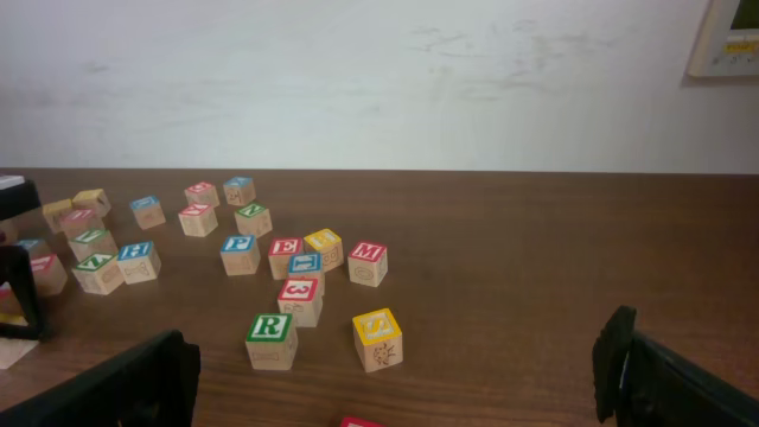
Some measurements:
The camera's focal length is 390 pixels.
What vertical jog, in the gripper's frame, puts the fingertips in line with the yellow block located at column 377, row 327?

Down 0.130 metres

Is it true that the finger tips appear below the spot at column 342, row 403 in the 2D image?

No

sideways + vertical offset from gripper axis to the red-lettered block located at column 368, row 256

Left 0.009 metres, then down 0.123 metres

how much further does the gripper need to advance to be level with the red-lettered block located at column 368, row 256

About 0.251 metres

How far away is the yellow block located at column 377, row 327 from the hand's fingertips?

About 0.204 metres

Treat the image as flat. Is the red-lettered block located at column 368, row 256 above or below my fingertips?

Above

